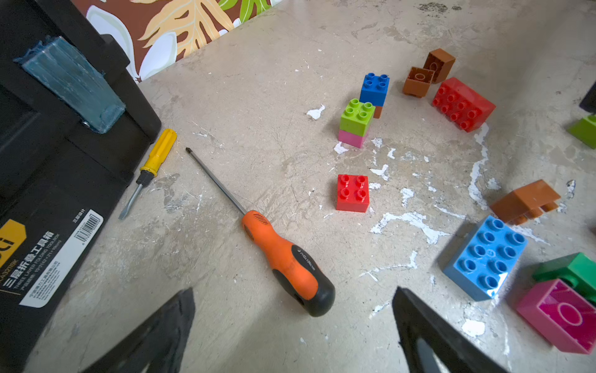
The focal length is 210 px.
gripper has to go left to reach the red cube @ <352, 185>? Yes or no? no
How much approach distance remains between the fingertips and the red cube @ <352, 185>? roughly 13.3 centimeters
What left/right and up/down correction puts the black toolbox @ <67, 168> dead ahead of the jaws? left 21.7 centimeters, then up 1.0 centimeters
Looking at the gripper, is the blue cube @ <479, 268> off to its left or its right? right
